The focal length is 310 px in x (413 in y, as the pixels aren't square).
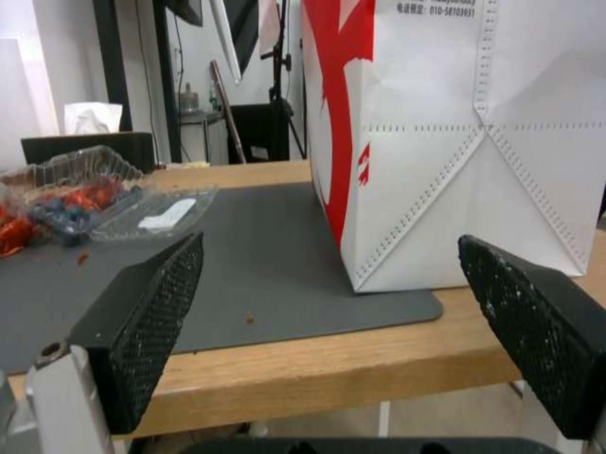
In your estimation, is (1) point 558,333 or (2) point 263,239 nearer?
(1) point 558,333

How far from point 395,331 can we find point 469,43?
15.3 cm

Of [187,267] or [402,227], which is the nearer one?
[187,267]

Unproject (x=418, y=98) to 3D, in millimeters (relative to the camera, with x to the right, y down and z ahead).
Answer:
(79, -67, 207)

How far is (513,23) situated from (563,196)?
0.341ft

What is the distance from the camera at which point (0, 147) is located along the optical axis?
0.704 meters

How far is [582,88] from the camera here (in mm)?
211

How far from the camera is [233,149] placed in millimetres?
2619

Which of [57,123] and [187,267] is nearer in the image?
[187,267]

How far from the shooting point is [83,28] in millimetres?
841

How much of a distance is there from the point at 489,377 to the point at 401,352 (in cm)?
5.5

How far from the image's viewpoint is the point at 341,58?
0.230m

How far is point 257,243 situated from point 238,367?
0.552 feet

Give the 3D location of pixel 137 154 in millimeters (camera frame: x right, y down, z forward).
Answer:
(-378, -127, 695)

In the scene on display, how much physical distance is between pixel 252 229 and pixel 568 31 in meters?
0.316

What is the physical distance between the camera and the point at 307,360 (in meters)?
0.182

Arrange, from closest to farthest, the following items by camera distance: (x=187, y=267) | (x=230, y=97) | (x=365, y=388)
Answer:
(x=187, y=267) < (x=365, y=388) < (x=230, y=97)

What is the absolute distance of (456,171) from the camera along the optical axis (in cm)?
21.9

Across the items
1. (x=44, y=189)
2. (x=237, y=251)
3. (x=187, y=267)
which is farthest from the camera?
(x=44, y=189)

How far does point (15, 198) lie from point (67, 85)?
59.7cm

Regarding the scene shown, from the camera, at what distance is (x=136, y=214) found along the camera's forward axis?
438 millimetres

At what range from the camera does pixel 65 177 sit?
0.424 metres

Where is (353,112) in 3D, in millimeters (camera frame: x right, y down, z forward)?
(36, -62, 217)
